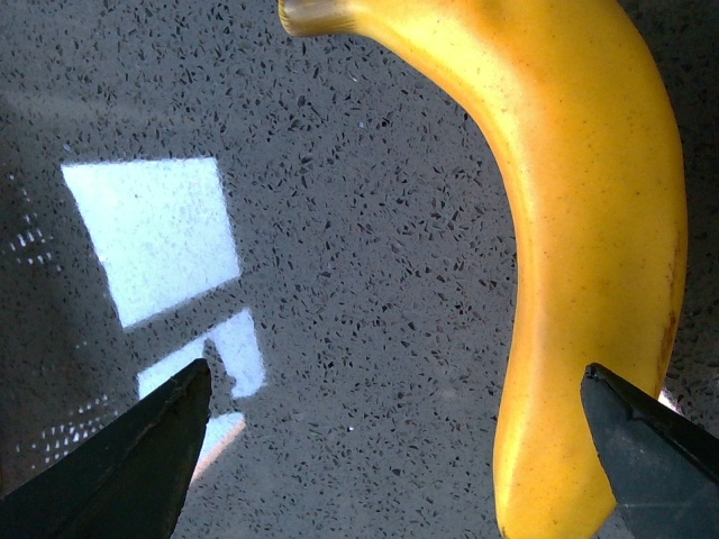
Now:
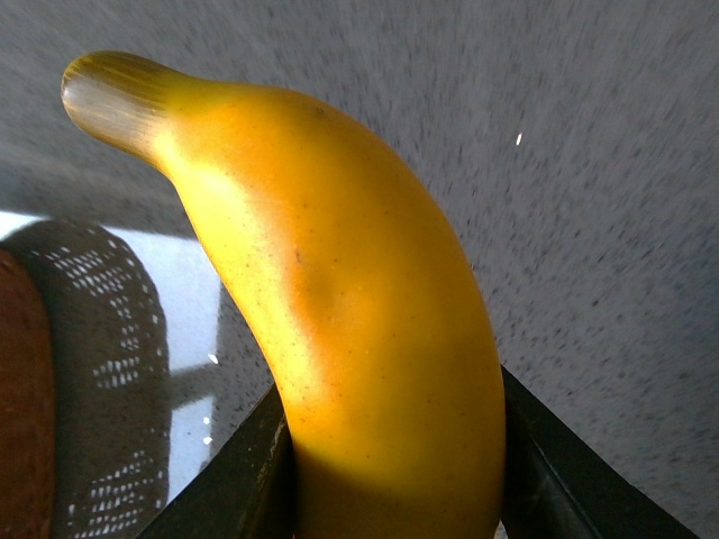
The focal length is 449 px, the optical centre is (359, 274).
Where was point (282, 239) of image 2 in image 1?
moved
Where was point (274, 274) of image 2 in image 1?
moved
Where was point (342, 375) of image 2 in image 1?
moved
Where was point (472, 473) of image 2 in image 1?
moved
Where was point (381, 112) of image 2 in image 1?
out of view
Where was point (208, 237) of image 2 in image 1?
moved
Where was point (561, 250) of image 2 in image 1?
out of view
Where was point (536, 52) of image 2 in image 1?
out of view
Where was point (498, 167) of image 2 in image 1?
out of view
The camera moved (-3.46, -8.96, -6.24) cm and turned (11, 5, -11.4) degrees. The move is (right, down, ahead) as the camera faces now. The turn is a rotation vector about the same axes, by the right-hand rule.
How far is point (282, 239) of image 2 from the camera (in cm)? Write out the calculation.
Same point in image 1: it moved, so can't triangulate
Depth ≈ 6.6 cm
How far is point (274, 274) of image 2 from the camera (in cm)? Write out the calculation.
Same point in image 1: it moved, so can't triangulate
Depth ≈ 6.6 cm
